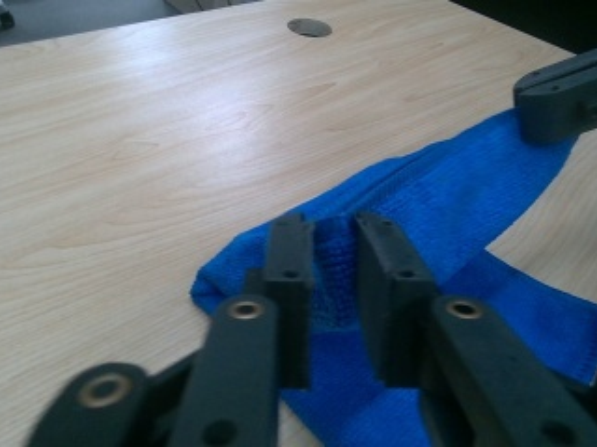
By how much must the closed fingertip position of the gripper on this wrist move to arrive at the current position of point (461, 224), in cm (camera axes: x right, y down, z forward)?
(5.1, -0.7, 3.1)

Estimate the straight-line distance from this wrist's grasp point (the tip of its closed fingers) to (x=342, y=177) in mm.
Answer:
166

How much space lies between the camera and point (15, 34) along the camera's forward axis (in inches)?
58.53

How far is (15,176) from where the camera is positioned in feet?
0.778

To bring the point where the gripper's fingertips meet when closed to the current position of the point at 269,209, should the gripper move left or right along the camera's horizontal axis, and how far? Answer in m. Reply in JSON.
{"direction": "left", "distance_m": 0.025}

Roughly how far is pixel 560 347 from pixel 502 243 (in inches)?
2.84

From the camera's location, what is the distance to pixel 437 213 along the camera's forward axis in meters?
0.136

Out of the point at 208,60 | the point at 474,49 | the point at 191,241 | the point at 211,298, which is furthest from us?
the point at 474,49

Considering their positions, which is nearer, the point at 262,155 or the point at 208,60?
the point at 262,155

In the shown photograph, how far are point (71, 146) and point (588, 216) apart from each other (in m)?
0.351

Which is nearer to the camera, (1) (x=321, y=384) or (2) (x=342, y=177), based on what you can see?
(1) (x=321, y=384)

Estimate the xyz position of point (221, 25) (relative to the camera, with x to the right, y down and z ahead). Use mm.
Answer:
(-80, -206, 417)

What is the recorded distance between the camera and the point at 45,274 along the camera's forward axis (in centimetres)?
19.5

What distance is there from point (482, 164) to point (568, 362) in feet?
0.362

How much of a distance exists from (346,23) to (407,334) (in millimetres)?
462

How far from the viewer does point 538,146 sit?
172mm

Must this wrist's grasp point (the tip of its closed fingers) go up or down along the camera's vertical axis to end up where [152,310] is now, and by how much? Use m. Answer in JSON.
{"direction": "down", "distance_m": 0.034}

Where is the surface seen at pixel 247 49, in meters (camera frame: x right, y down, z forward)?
(-0.049, -0.167, 0.386)

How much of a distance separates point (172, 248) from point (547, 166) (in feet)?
0.598

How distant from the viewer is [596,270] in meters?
0.246

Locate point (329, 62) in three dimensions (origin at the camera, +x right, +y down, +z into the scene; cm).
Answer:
(2.9, -15.5, 38.9)

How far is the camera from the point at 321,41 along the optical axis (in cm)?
41.8

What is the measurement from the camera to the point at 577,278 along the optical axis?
23.9 cm

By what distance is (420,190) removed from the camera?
13.2 cm

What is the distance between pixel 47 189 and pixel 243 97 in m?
0.161

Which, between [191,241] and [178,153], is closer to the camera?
[191,241]

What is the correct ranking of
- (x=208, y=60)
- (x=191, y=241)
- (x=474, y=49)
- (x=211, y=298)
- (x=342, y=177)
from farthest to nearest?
(x=474, y=49), (x=208, y=60), (x=342, y=177), (x=191, y=241), (x=211, y=298)
